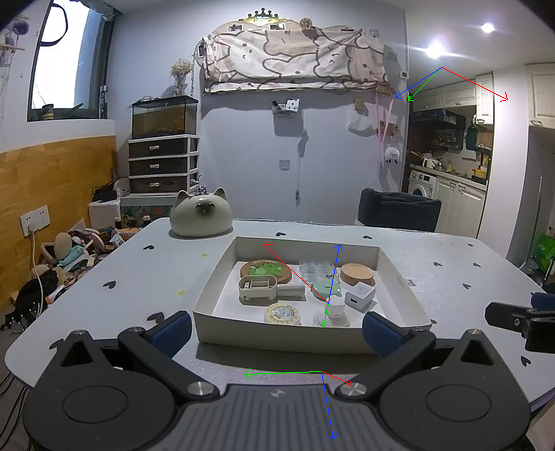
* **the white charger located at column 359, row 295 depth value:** 16 inches
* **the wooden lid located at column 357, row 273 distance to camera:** 19 inches
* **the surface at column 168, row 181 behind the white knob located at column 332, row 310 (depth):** 31 inches
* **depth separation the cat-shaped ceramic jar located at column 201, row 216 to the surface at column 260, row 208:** 31 inches
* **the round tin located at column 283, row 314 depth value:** 14 inches
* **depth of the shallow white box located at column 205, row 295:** 14 inches
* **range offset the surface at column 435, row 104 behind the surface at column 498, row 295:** 75 inches
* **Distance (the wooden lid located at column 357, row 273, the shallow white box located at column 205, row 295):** 11 inches
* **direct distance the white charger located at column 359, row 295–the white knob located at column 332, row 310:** 3 inches
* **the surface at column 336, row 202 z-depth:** 55 inches
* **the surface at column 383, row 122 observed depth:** 47 inches
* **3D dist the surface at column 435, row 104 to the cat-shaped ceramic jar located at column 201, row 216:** 127 inches
